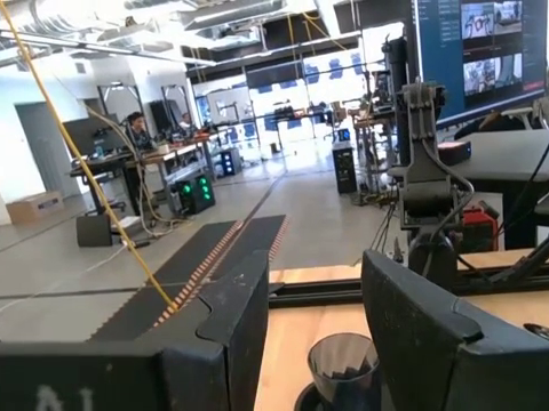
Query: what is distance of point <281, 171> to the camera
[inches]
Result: 248.1 in
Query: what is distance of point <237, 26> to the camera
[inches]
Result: 232.6 in
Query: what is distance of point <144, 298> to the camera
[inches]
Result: 115.2 in
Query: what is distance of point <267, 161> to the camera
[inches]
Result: 242.6 in
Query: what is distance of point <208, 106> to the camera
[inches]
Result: 235.3 in
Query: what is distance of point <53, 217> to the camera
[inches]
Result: 242.6 in
